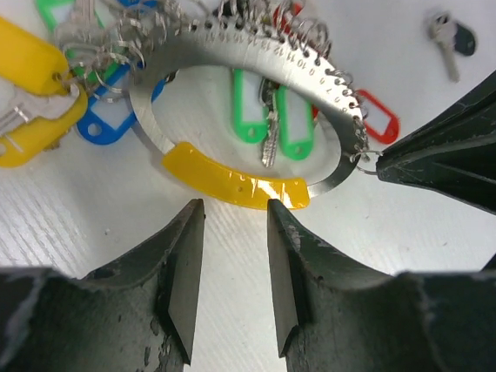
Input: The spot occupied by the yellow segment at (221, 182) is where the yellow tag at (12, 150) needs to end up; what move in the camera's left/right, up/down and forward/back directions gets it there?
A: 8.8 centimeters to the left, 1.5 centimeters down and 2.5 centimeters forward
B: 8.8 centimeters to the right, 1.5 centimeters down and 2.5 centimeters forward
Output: B
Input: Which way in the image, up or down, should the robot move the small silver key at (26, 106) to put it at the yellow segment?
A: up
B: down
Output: B
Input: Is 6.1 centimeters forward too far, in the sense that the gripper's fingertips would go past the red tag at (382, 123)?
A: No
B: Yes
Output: A
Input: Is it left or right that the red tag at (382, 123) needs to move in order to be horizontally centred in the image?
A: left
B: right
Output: A
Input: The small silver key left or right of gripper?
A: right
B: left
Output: B
